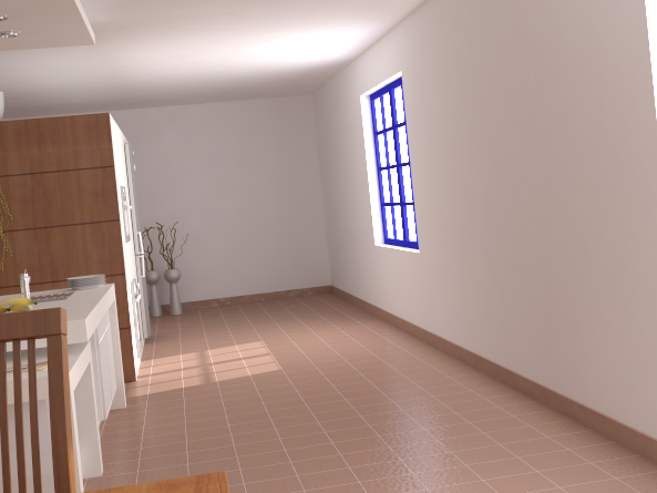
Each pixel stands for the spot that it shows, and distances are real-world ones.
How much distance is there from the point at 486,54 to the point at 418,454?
2.35m

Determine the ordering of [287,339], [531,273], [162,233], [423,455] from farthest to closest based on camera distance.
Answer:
[162,233]
[287,339]
[531,273]
[423,455]

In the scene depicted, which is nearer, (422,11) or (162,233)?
(422,11)

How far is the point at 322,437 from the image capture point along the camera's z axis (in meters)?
5.10

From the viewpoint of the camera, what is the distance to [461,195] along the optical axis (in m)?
6.40

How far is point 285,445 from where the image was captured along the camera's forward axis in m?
5.01

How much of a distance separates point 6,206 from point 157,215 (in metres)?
4.83

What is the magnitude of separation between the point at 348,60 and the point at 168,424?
4680 mm

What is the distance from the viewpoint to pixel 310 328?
928cm

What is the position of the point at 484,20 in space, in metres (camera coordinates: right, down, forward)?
(0.90, -1.30, 5.55)

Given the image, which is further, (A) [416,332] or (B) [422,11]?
(A) [416,332]

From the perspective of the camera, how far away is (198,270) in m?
12.1

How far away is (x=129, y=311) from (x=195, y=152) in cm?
498

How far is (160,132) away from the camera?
1197 cm

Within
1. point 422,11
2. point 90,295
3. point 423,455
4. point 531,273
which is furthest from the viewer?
point 422,11

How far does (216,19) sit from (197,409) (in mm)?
2596

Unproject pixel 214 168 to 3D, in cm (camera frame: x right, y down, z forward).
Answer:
(-140, -96, 1209)

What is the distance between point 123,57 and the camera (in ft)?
25.9

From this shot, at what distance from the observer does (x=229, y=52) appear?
26.8 feet

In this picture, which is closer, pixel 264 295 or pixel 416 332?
pixel 416 332

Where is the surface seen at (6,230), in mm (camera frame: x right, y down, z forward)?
(-2338, -116, 7220)

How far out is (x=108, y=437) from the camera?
5.64 meters

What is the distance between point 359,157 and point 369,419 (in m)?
4.66
